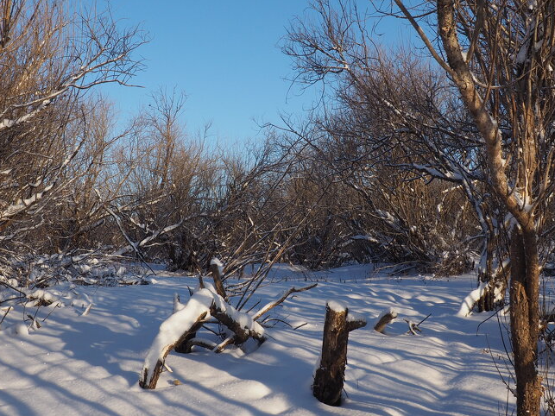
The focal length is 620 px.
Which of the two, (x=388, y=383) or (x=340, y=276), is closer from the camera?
(x=388, y=383)

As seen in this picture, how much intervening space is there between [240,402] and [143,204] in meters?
6.02

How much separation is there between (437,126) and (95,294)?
4.18 m

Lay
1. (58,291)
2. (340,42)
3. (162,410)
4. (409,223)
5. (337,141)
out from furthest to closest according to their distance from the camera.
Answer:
(409,223), (337,141), (340,42), (58,291), (162,410)

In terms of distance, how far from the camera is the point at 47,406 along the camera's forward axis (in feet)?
11.0

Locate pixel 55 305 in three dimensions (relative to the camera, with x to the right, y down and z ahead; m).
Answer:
(-2.15, 0.94, 5.81)

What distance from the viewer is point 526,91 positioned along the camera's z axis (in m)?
2.54

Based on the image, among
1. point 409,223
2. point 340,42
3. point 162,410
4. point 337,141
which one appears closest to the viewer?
point 162,410

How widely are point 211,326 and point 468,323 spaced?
2.37m

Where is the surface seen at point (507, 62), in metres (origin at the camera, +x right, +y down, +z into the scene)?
(0.93, -0.59, 2.57)

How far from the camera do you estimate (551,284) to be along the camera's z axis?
7.90m

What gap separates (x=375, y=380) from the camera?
3852 mm

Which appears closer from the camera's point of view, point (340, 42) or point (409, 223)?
point (340, 42)

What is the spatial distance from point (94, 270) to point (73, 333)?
3.50m

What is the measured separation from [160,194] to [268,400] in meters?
6.83

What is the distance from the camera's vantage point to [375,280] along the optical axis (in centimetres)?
921

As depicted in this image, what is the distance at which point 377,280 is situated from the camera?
9.47 meters

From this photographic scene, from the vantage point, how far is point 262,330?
4.44 metres

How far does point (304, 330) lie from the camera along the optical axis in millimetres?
5072

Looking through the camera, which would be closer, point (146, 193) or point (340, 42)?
point (340, 42)

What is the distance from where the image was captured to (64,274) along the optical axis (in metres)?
7.50

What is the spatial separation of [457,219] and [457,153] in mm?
4083

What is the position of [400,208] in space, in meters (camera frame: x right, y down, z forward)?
(2.18, 0.01, 11.23)
